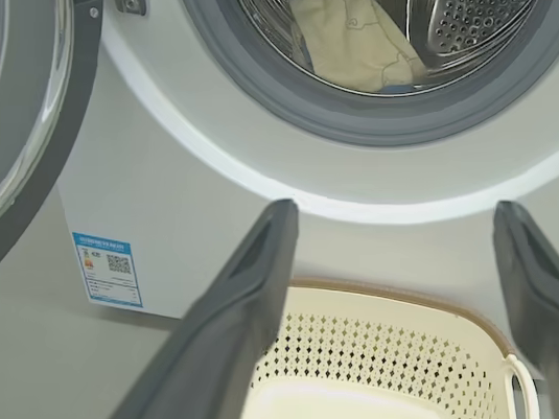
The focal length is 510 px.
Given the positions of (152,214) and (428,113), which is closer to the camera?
(428,113)

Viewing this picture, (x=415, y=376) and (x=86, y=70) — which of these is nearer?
(x=86, y=70)

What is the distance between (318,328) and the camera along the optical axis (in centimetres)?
57.5

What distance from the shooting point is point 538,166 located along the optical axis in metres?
0.41

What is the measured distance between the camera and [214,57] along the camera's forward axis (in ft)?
1.46

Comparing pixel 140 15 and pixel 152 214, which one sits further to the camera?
pixel 152 214

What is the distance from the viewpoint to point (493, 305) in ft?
1.70

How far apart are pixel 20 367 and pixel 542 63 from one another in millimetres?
631

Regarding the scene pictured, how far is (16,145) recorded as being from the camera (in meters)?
0.30

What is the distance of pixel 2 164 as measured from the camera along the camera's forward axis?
0.991 feet

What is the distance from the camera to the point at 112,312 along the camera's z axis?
2.321ft

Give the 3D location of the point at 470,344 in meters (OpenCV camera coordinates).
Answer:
(0.195, 0.140, 0.515)

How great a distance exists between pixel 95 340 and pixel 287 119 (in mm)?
382

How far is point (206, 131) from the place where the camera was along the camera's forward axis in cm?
49.2

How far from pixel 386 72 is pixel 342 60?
4.8 centimetres

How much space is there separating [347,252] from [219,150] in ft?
0.53

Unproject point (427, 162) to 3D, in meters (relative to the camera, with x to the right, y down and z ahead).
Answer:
(0.136, -0.041, 0.453)

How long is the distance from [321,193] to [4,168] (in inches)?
10.84

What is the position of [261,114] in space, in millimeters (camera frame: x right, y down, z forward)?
(-15, -86, 468)

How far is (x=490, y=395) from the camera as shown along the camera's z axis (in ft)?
1.59

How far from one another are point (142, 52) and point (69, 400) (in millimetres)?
383
